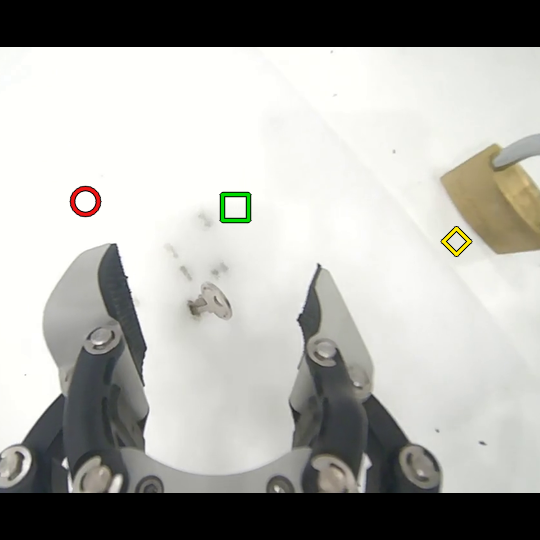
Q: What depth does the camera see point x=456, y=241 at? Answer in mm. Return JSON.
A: {"estimate_mm": 159}
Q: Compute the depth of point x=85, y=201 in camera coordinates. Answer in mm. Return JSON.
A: {"estimate_mm": 165}
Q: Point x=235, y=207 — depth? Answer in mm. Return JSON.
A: {"estimate_mm": 161}
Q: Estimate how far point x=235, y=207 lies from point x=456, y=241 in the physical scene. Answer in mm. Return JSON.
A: {"estimate_mm": 109}
